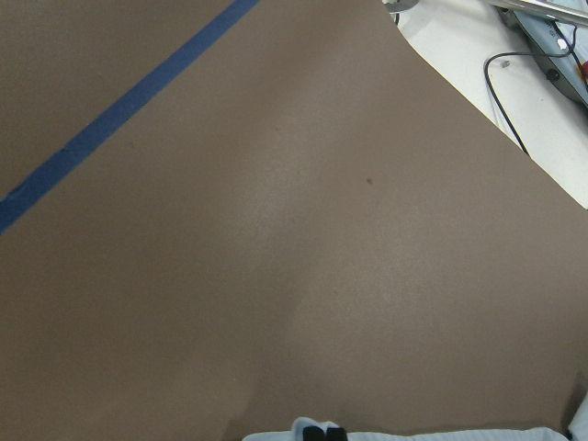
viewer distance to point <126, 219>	18.8 centimeters
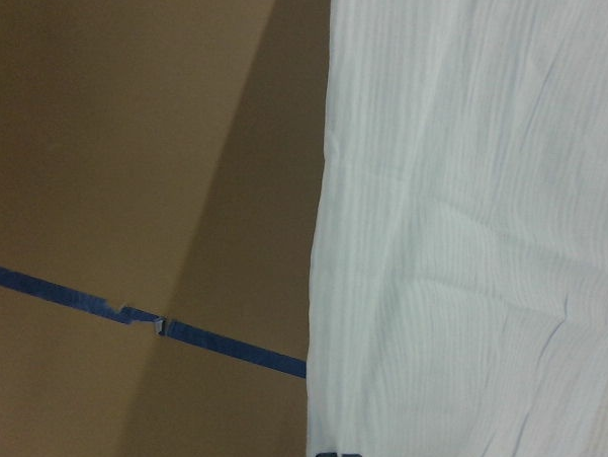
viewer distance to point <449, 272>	25.2 centimeters
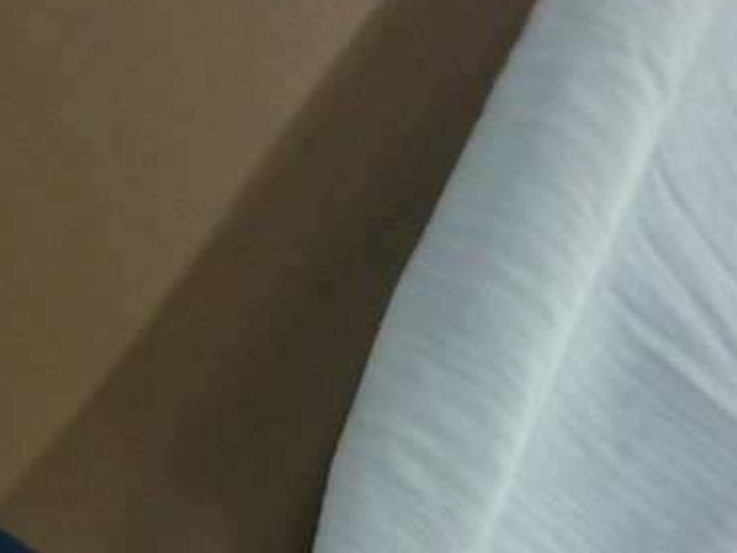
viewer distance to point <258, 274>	19.9 centimeters
